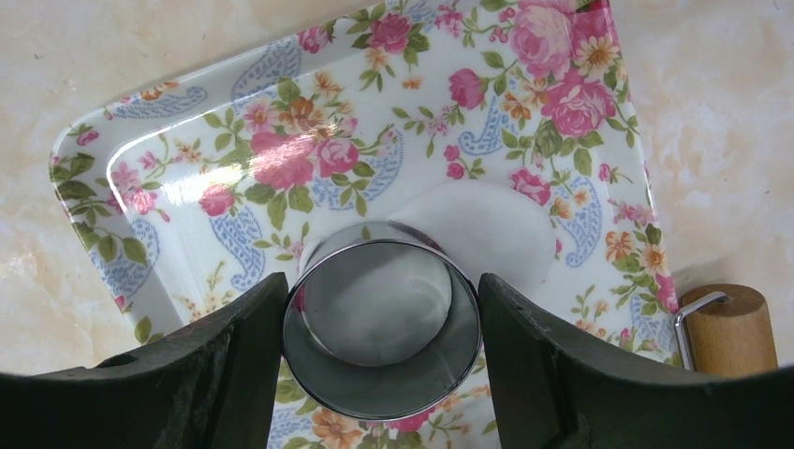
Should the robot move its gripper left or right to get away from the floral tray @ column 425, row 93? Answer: Left.
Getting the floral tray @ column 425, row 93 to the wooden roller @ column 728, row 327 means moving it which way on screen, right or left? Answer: Right.
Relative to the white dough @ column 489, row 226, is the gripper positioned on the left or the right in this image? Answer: Left.
